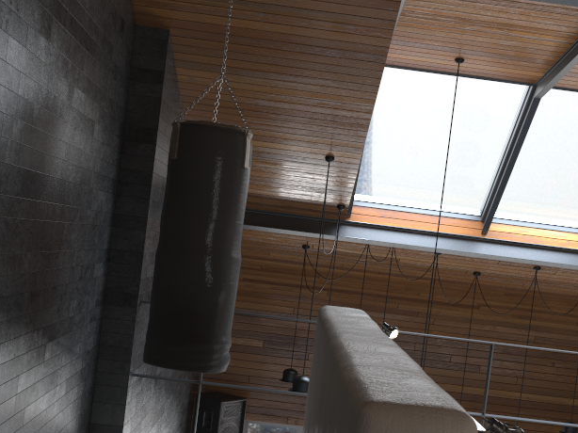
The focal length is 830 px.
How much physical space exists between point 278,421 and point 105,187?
18.5 ft

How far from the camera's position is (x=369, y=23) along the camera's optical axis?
504cm

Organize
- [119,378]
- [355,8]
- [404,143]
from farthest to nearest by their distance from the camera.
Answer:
[404,143] → [119,378] → [355,8]

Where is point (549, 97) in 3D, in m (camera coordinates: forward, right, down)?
(6.81, 2.13, -0.97)

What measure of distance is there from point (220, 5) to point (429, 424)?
392 cm

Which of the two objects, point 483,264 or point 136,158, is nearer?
point 136,158

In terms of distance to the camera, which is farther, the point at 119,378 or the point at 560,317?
the point at 560,317

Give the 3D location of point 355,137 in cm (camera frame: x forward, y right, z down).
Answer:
(632, 50, -59)

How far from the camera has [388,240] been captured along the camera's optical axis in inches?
305

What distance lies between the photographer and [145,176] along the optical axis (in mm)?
5328

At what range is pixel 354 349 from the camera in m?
2.38

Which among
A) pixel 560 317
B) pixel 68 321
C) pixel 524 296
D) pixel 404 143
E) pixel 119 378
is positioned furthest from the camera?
pixel 560 317

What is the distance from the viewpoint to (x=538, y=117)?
274 inches

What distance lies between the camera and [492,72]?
21.3ft

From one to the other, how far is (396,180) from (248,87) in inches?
90.0

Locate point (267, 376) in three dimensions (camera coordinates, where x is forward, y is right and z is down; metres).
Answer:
(9.91, -0.25, 1.91)

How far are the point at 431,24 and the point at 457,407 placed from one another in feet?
14.7

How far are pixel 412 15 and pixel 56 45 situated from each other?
276 cm

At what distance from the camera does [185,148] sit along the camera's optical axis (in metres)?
4.26

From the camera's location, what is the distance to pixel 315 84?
5721 millimetres

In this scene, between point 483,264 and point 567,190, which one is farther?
point 483,264

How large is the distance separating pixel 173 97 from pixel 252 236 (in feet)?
9.28

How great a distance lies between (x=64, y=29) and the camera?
3.73m
